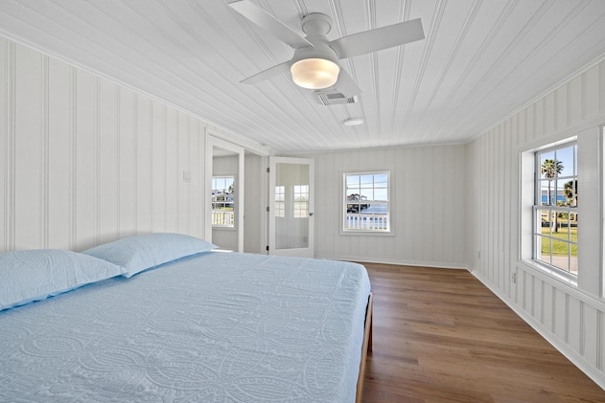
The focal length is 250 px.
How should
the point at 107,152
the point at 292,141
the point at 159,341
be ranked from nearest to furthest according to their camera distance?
the point at 159,341 < the point at 107,152 < the point at 292,141

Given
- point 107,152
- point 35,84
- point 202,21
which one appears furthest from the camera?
point 107,152

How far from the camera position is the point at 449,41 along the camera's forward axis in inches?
64.5

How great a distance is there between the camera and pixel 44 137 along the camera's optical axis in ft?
5.85

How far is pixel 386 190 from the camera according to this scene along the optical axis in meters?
5.19

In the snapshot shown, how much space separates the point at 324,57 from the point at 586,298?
2.55 metres

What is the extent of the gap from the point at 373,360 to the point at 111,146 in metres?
2.85

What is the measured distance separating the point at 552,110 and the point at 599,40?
80cm

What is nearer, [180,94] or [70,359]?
[70,359]

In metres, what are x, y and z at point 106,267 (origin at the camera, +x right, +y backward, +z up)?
(-1.24, -1.61, -0.42)

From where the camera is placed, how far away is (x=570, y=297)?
209 cm

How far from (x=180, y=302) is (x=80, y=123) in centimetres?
173

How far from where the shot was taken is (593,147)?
6.10 feet

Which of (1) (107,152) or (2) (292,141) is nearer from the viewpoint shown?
(1) (107,152)

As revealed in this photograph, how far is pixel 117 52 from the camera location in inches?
70.1

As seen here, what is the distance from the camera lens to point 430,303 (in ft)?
10.2

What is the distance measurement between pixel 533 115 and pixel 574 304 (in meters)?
1.80

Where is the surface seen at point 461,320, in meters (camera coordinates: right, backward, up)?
(1.69, -2.71, -1.26)

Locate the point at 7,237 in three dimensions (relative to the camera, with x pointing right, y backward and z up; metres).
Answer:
(-1.87, -1.61, -0.23)

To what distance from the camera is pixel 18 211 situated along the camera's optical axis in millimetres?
1661

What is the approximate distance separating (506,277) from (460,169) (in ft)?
7.30

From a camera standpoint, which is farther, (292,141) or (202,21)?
(292,141)

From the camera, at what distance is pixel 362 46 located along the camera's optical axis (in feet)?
4.38
